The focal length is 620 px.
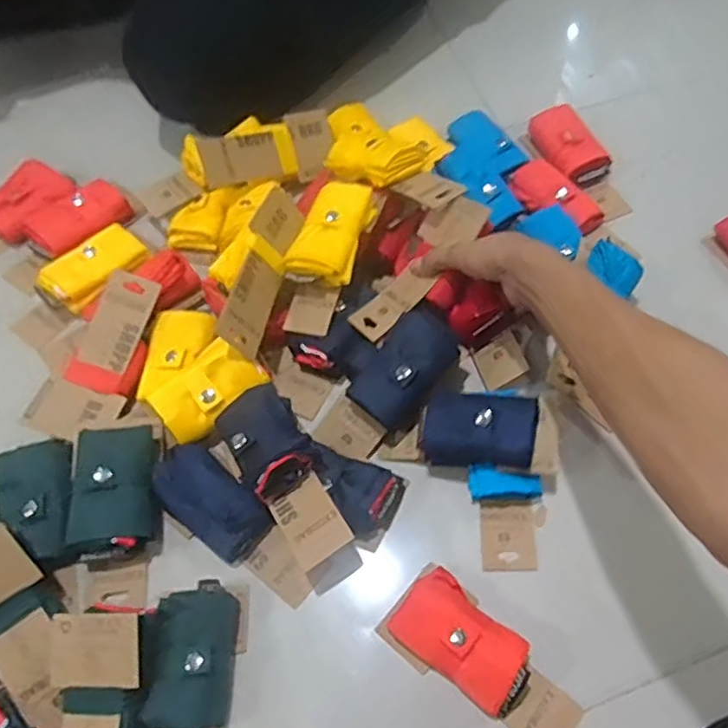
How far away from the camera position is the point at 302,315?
58.4 cm

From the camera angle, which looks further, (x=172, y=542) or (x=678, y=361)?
(x=172, y=542)

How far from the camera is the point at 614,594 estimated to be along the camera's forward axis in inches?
18.65

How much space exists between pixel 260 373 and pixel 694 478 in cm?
36.7

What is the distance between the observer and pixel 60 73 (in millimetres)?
916

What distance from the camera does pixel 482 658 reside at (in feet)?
1.415

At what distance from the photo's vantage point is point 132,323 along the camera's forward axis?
0.597 meters

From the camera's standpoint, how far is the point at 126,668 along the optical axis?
1.471 feet

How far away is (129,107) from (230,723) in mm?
702

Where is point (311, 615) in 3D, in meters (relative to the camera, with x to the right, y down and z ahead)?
(-0.039, 0.198, 0.491)

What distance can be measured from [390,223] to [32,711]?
1.643 feet

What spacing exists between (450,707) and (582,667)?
105 mm

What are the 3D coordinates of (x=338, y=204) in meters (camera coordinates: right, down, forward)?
(-0.021, -0.148, 0.589)

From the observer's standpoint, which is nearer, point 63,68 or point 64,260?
point 64,260

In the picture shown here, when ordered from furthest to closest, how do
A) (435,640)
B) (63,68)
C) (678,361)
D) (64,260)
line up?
(63,68), (64,260), (435,640), (678,361)

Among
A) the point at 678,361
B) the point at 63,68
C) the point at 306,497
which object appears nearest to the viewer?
the point at 678,361

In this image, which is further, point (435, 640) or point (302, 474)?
point (302, 474)

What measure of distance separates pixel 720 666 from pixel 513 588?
0.167 m

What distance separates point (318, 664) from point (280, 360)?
273 millimetres

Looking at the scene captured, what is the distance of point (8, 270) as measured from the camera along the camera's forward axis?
706 mm

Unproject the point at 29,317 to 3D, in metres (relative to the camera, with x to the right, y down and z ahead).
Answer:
(-0.333, -0.046, 0.674)

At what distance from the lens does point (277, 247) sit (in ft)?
1.961

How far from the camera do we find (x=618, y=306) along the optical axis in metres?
0.381
